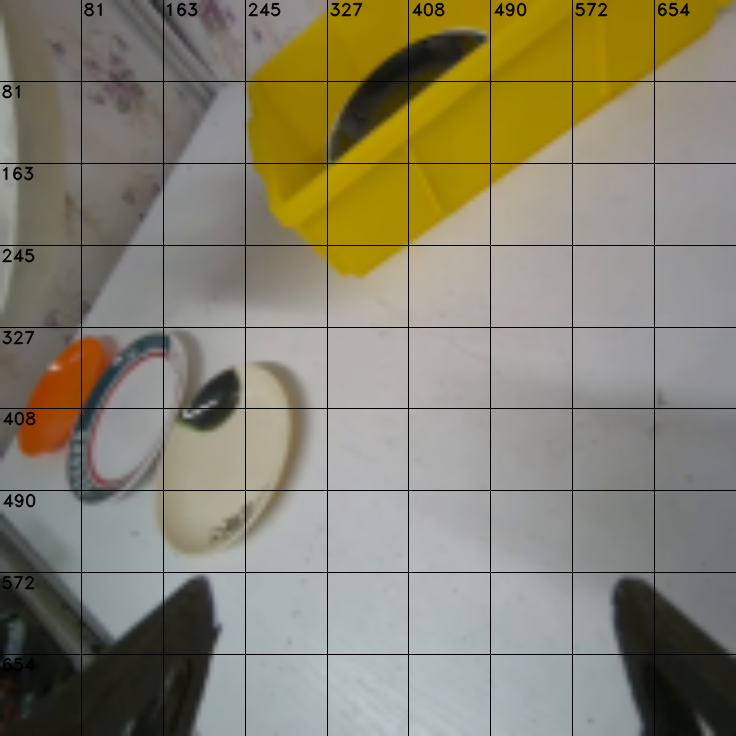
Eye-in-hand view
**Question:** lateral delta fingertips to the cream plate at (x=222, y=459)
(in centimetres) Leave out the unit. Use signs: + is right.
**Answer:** -16.4

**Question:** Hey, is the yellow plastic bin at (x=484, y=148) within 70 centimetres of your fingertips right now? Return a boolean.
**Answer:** true

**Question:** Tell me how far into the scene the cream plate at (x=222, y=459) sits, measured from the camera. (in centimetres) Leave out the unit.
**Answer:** 36.8

